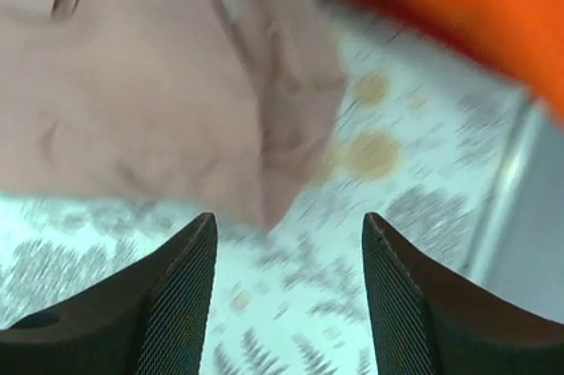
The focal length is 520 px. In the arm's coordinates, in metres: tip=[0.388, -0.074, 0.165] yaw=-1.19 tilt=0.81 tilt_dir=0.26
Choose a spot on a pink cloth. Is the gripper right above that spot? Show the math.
Pink cloth: at (57, 52)
Where the gripper would land: (264, 181)
Offset right in the picture: about -0.106 m
Offset up in the picture: about 0.066 m
Picture right, in the arm's axes = (cos(yaw), sin(yaw)) = (cos(-1.19), sin(-1.19)) = (0.372, -0.928)
Picture up, in the arm's axes = (-sin(yaw), cos(yaw)) = (0.928, 0.372)
Move = offset right * picture right + offset up * picture up = -0.106 * (0.372, -0.928) + 0.066 * (0.928, 0.372) = (0.022, 0.123) m
New position = tip + move = (0.388, -0.074) + (0.022, 0.123) = (0.410, 0.049) m
Length of the move = sqrt(0.022^2 + 0.123^2) = 0.125 m
Lined up (within 0.02 m)? 0.125 >= 0.02, so no
